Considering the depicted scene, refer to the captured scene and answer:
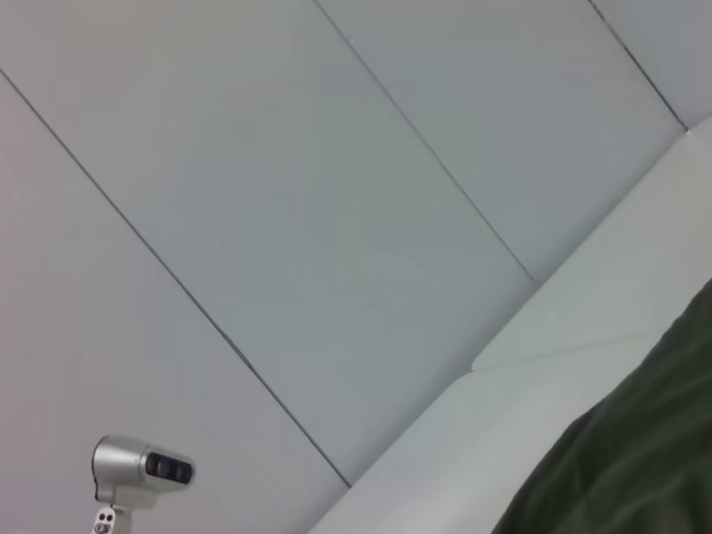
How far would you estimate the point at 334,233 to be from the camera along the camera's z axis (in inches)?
38.93

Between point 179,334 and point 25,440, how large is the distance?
0.192 m

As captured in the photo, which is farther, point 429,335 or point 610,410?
point 429,335

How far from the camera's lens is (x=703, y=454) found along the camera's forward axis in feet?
1.467

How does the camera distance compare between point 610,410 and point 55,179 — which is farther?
point 55,179

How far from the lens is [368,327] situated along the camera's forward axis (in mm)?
977

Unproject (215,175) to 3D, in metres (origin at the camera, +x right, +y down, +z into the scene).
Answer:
(-0.174, -0.114, 0.947)

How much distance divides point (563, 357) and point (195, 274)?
43.5cm

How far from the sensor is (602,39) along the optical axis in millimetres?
1205

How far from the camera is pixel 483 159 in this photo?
1100 millimetres

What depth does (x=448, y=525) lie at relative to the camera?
24.52 inches

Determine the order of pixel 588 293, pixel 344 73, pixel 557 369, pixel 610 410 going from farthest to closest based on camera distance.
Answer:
pixel 344 73 > pixel 588 293 > pixel 557 369 > pixel 610 410

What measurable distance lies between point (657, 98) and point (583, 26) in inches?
6.59

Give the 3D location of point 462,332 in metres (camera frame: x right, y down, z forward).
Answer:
(0.145, 0.089, 1.028)

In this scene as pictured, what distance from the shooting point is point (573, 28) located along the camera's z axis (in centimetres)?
119.1

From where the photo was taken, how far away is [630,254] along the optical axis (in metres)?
0.889

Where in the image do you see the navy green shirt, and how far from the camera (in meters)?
(660, 463), 0.468 meters

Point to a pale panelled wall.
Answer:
[273,186]

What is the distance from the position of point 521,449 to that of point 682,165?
59.6cm
